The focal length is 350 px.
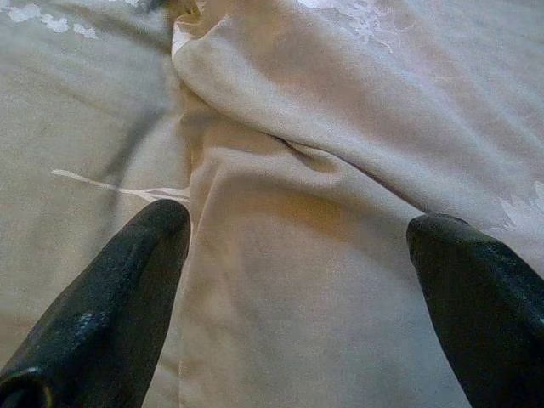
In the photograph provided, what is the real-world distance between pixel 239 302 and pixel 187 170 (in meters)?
0.103

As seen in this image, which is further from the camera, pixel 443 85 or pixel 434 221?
pixel 443 85

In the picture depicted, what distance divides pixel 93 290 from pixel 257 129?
0.104m

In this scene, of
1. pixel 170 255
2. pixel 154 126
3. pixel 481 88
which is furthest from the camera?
pixel 154 126

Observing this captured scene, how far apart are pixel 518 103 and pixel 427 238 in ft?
0.494

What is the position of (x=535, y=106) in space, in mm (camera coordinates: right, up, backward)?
(148, 55, -192)

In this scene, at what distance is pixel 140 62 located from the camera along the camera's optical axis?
229 mm

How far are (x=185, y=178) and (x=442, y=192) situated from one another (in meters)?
0.149

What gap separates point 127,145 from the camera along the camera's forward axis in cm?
21.3

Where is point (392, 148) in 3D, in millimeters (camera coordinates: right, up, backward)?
(49, 23, -143)

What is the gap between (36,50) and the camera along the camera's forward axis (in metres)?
0.206

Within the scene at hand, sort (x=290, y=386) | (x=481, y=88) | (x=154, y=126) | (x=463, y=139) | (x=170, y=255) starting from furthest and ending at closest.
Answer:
(x=154, y=126) → (x=481, y=88) → (x=463, y=139) → (x=290, y=386) → (x=170, y=255)

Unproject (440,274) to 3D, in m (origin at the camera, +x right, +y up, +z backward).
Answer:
(0.041, -0.018, -0.084)

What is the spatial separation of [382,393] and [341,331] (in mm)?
28

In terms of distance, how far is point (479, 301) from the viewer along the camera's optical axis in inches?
2.72

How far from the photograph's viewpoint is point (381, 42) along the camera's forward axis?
0.169m

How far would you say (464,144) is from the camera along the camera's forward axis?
0.517 ft

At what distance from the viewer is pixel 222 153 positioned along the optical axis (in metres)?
0.165

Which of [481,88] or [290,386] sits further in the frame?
[481,88]

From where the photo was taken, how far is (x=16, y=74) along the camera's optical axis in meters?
0.198

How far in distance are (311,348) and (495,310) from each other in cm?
8.6

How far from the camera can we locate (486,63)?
0.625 feet

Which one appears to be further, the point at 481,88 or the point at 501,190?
the point at 481,88
